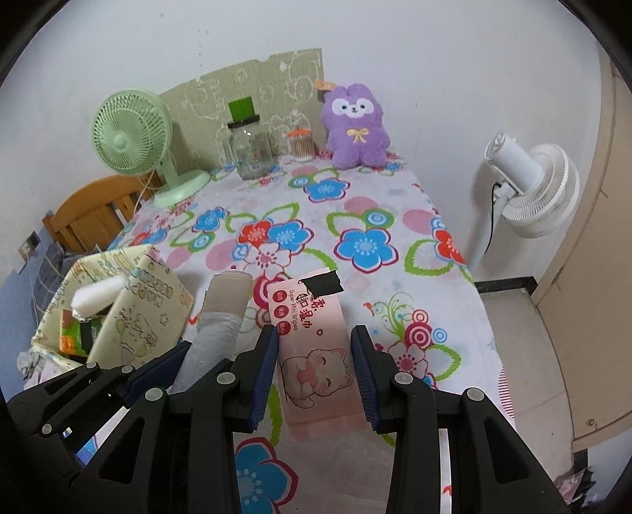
Range to the spot at pixel [200, 174]? 552mm
How far away from the viewer does the pink wipes pack at [316, 356] sit? 113mm
Need the farther of the spot at pixel [237, 325] and the spot at pixel [471, 117] from the camera. the spot at pixel [471, 117]
Next: depth of the spot at pixel [485, 146] minus depth of the spot at pixel [392, 86]. 68mm
Seen from the camera, which is farther off, the spot at pixel [280, 470] or the spot at pixel [350, 307]? the spot at pixel [350, 307]
The pink wipes pack at [316, 356] and the spot at pixel [392, 86]: distance? 624mm
how far apart the spot at pixel [200, 174] and the spot at pixel [471, 117] 753mm
